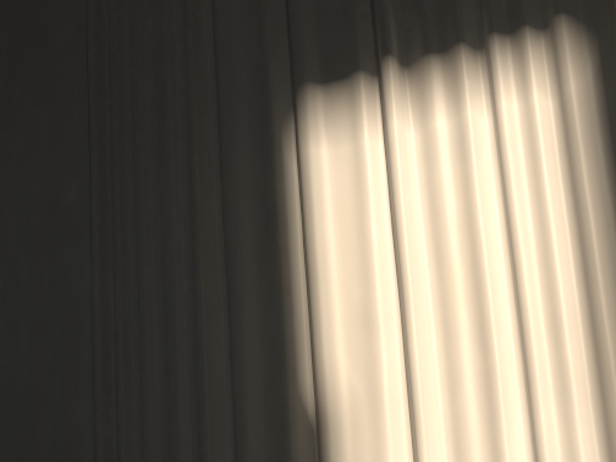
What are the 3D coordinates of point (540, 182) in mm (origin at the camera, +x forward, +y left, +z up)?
(6290, -1307, 259)

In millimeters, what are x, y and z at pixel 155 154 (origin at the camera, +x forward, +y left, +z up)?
(7425, 1043, 518)

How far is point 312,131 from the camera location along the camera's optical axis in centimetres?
693

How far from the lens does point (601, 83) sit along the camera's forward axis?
20.9 feet

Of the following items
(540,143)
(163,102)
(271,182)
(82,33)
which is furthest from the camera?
(82,33)

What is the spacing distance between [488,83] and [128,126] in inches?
98.1

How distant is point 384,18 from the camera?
22.7 ft

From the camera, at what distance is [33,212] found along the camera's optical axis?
25.0 feet

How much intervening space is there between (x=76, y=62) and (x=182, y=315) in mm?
2175

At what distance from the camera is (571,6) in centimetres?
657

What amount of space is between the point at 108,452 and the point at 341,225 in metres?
2.11

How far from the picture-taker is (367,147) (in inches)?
267

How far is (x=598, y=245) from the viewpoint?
603cm

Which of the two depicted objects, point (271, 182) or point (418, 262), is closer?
point (418, 262)

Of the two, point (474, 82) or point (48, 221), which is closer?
point (474, 82)

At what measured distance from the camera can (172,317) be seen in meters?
6.93

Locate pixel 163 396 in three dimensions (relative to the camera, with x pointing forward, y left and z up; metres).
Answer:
(6.84, 0.93, -1.07)

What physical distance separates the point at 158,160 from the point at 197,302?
3.65ft

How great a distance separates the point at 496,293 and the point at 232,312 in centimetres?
164

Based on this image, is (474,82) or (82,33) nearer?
(474,82)

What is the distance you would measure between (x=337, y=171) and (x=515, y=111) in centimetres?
111

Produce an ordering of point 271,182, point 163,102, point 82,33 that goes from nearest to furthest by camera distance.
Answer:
point 271,182 → point 163,102 → point 82,33

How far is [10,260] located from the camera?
761 cm
